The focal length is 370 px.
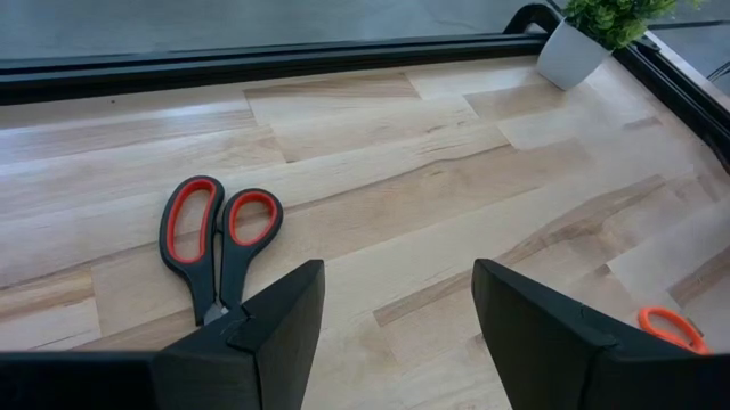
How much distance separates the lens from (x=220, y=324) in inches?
2.62

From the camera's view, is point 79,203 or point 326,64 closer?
point 79,203

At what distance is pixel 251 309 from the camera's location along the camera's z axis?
7.2cm

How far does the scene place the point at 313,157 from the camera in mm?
304

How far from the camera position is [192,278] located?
0.218 metres

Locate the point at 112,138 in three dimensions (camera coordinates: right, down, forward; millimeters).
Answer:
(-184, -50, 263)

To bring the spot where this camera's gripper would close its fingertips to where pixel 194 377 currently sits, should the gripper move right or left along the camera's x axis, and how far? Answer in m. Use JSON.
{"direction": "left", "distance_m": 0.029}

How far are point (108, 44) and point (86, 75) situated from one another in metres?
0.088

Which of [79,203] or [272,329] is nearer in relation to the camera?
[272,329]

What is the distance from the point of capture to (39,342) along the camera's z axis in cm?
19.0

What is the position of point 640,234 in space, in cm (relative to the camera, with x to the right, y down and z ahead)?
(27.5, 2.6, 36.9)

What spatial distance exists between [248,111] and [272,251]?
0.131 meters

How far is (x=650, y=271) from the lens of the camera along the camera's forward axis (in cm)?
34.3

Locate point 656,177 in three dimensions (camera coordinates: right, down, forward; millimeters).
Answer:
(342, -37, 433)

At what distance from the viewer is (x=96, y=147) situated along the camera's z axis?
255 millimetres

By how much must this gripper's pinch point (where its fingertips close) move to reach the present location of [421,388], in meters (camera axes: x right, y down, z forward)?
(0.023, 0.094, 0.120)

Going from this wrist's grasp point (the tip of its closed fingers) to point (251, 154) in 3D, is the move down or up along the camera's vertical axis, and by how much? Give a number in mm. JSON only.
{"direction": "up", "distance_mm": 61}

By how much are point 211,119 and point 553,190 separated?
324 mm

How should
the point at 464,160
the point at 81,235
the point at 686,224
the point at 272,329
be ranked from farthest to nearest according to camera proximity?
the point at 686,224 → the point at 464,160 → the point at 81,235 → the point at 272,329

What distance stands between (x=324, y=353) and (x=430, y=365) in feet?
0.230

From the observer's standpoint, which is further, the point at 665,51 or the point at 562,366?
the point at 665,51

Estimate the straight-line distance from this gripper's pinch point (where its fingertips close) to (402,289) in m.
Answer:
0.159

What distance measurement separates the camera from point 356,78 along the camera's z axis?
1.228 feet

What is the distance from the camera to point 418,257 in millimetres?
281

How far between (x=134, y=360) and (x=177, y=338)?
0.202 m

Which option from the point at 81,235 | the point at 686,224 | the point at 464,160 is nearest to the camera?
the point at 81,235

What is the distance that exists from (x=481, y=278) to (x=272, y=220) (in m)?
0.182
